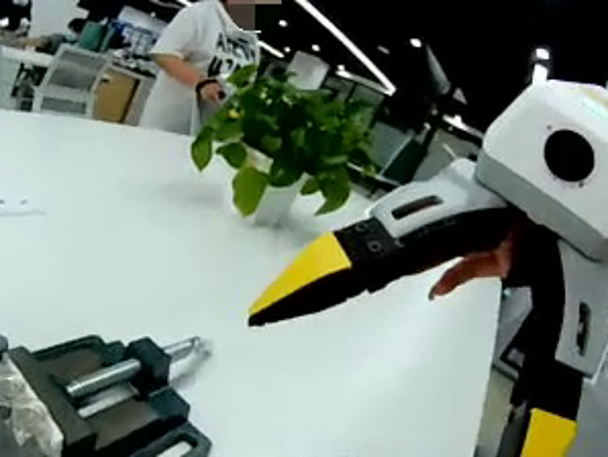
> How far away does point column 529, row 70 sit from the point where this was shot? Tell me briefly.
It's about 4.48m away.
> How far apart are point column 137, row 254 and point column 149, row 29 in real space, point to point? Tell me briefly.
It comes to 6.13m.
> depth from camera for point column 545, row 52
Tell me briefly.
Roughly 3.85m from the viewpoint.
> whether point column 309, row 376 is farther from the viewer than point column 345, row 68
no
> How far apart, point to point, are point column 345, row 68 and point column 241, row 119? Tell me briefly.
About 5.87m.
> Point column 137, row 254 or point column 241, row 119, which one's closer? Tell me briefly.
Point column 137, row 254 is nearer the lens.
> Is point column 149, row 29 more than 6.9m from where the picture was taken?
no
